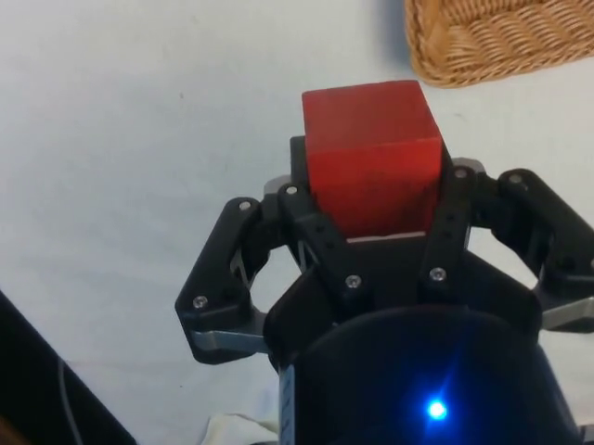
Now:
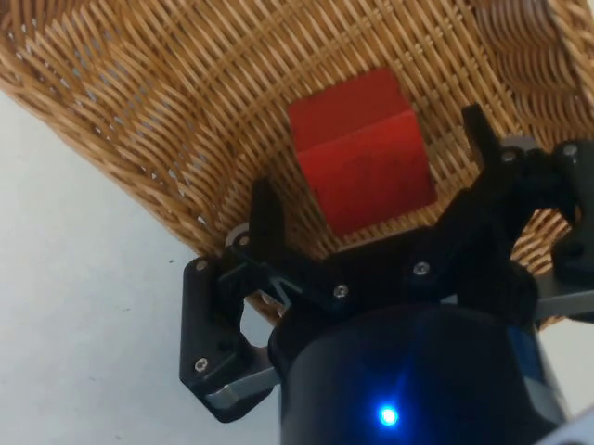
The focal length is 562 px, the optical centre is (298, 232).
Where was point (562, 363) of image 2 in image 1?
[527, 157]
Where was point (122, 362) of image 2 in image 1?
[227, 15]
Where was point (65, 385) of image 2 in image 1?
[170, 18]
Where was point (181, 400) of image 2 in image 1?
[250, 77]
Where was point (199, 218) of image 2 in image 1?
out of view
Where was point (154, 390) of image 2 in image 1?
[235, 57]
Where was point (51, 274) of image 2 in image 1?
out of view
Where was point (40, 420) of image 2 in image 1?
[128, 49]
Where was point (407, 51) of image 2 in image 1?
out of view
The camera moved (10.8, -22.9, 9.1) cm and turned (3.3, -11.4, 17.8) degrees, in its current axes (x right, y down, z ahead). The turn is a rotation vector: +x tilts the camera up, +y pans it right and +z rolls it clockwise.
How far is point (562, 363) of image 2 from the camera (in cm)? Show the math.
Match in image 1: (527, 157)
Lens distortion: small
With the camera's turn undone = (527, 157) rotated by (-3.3, 11.4, -17.8) degrees = (632, 92)
Disparity in y = 92 - 363 = -271 px
Pixels from centre = 92 - 232 = -140 px
Depth = (focal length × move down - pixels from centre × move ahead) / disparity = (562 × (-22.9) - (-140) × 9.1) / (-271) = (-12869.8 - (-1274)) / (-271) = -11595.8 / (-271) = 42.8 cm
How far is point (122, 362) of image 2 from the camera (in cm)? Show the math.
Match in image 1: (227, 15)
Lens distortion: small
With the camera's turn undone = (227, 15) rotated by (-3.3, 11.4, -17.8) degrees = (282, 68)
Disparity in y = 68 - 362 = -294 px
Pixels from centre = 68 - 232 = -164 px
Depth = (focal length × move down - pixels from centre × move ahead) / disparity = (562 × (-22.9) - (-164) × 9.1) / (-294) = (-12869.8 - (-1492.4)) / (-294) = -11377.4 / (-294) = 38.7 cm
